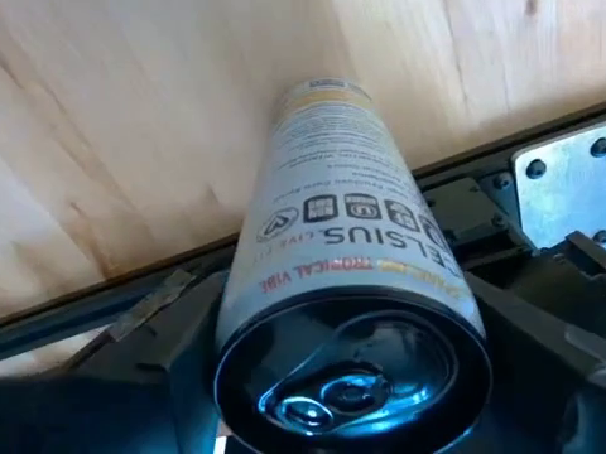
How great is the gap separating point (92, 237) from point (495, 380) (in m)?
0.229

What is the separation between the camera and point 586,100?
7.76 inches

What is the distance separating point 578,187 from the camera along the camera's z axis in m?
0.198

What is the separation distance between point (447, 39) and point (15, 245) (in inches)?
10.35

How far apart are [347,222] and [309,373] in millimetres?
31

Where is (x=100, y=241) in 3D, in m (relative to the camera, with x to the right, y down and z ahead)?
(-0.120, 0.009, 0.243)

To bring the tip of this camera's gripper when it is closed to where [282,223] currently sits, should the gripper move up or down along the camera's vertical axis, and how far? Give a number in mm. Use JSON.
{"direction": "up", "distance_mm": 20}

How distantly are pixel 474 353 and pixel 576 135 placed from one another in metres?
0.159

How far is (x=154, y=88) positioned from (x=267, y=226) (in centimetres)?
13.7

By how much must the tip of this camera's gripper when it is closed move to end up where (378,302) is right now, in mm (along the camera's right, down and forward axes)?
(0, -6, -40)

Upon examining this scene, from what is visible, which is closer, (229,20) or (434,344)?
(434,344)

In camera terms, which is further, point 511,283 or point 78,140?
point 78,140

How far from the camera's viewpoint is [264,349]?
0.072m

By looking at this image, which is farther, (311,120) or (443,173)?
(443,173)

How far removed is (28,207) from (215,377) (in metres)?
0.213

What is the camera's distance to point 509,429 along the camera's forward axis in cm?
8.7

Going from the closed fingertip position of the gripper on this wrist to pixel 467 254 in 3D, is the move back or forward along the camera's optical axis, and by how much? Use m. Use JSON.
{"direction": "forward", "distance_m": 0.056}

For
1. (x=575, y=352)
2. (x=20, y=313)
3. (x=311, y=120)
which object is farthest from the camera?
(x=20, y=313)

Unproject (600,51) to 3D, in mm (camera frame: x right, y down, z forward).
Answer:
(138, -82, 185)

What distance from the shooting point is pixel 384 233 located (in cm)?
8.2

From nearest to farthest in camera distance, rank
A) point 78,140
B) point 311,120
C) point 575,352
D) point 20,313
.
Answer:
point 575,352 → point 311,120 → point 78,140 → point 20,313

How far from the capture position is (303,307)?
6.9 centimetres

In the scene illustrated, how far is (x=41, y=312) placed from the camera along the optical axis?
0.269 m

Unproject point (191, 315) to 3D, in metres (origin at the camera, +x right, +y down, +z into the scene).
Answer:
(-0.022, 0.017, 0.080)

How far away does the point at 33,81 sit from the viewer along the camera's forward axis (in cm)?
19.6

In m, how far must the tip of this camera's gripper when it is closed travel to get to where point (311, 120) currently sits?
0.066

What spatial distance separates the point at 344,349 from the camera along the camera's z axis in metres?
0.072
